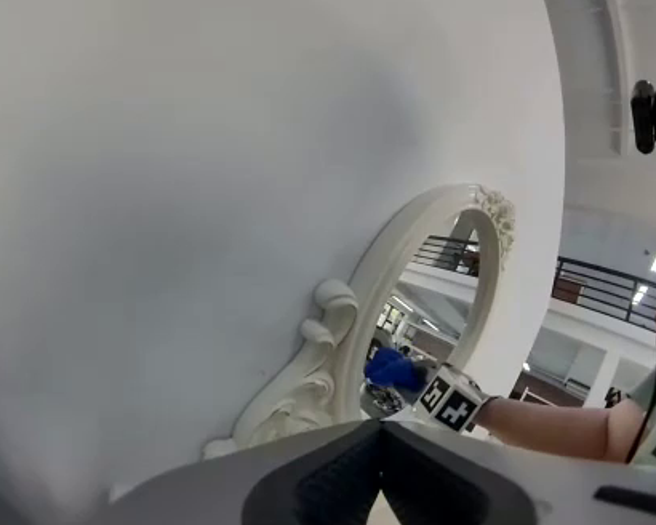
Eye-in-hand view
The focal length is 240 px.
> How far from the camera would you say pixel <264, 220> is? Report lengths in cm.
30.1 cm
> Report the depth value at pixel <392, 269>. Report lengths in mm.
356 mm
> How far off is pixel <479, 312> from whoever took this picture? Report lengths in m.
0.627 m
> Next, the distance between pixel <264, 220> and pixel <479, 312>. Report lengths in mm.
655 mm
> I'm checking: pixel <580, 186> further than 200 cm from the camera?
yes
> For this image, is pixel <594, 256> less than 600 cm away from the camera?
yes
